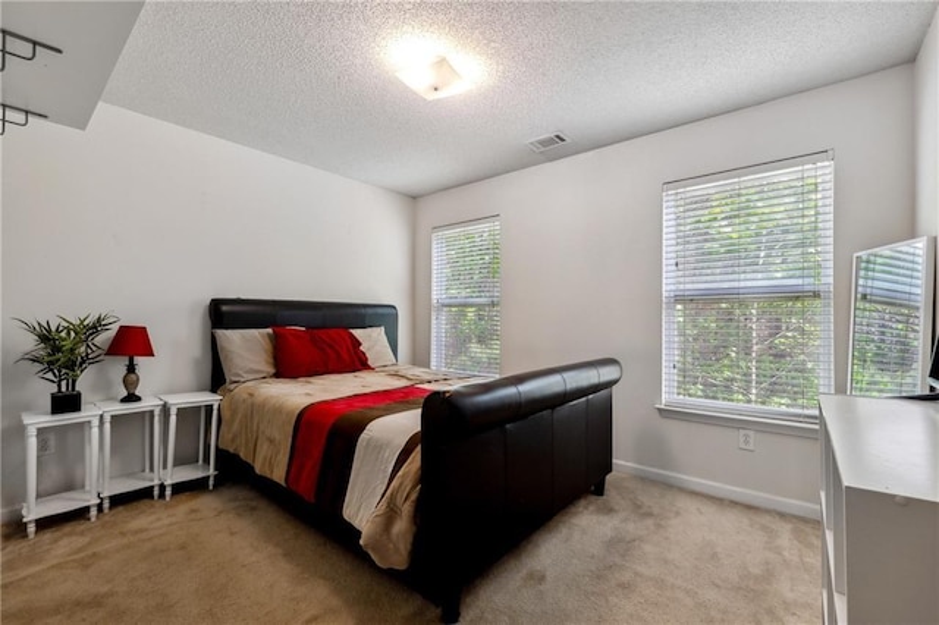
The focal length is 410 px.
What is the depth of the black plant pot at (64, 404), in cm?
222.3
